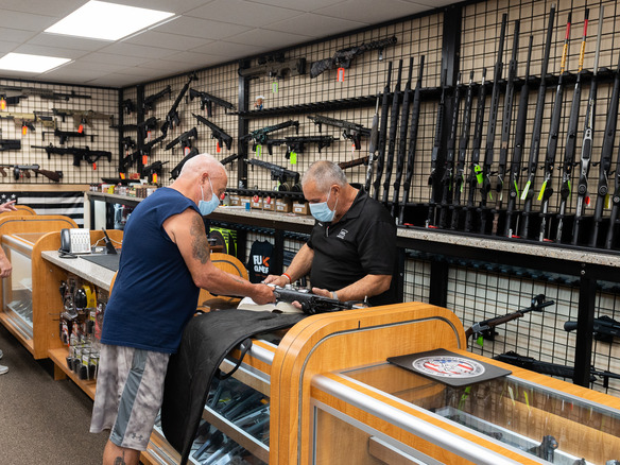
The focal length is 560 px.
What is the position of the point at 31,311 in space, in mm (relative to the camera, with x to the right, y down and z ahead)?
(-2186, 621, 4403)

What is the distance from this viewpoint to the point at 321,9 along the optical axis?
4101mm

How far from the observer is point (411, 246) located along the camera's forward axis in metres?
3.72

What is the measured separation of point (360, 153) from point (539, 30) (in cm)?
173

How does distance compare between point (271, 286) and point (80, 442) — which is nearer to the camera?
point (271, 286)

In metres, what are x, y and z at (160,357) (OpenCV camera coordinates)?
(-0.55, 0.46, 2.06)

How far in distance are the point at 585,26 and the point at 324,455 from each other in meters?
2.89

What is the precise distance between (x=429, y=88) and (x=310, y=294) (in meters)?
2.50

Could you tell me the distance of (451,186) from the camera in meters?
3.87

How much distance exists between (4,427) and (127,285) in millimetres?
1864

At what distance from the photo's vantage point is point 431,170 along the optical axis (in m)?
4.03

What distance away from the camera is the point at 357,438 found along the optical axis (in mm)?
1419

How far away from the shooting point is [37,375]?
4.12 metres

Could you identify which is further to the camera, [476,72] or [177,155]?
[177,155]

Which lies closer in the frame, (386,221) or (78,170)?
(386,221)

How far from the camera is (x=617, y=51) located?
3.27 m

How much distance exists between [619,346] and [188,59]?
492 cm

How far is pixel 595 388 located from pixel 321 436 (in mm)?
2598

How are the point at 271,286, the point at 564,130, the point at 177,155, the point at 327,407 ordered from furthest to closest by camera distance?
the point at 177,155
the point at 564,130
the point at 271,286
the point at 327,407

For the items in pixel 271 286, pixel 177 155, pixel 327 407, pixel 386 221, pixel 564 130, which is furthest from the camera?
pixel 177 155

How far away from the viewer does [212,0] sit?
391 centimetres

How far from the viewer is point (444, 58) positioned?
13.1 ft

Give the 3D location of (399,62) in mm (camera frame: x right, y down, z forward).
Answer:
(673, -1279, 4206)
